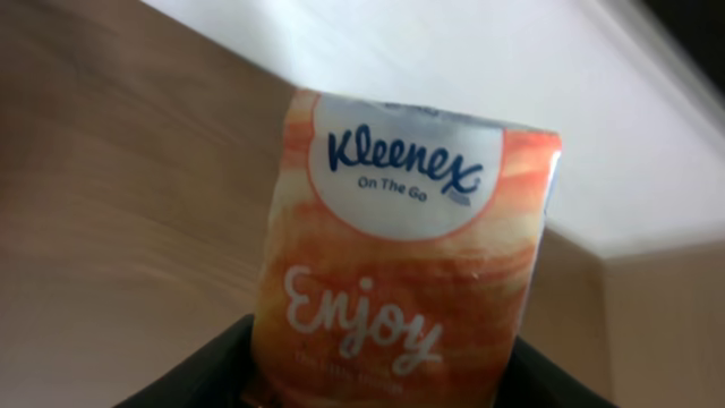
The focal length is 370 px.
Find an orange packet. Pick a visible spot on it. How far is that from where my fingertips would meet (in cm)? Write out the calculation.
Where the fingertips would meet: pixel (361, 334), depth: about 9.5 cm
Orange packet: pixel (411, 192), depth: about 7.0 cm
Forward = object depth - fingertip depth = 7.0 - 9.5 = -2.5 cm
Right of the fingertips: about 1.0 cm
Down from the fingertips: about -3.6 cm
Total distance = sqrt(forward^2 + right^2 + down^2) = sqrt((-2.5)^2 + 1.0^2 + (-3.6)^2) = 4.5 cm
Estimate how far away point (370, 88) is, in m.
0.589
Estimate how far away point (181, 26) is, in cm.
52.0
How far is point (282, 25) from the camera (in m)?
0.500
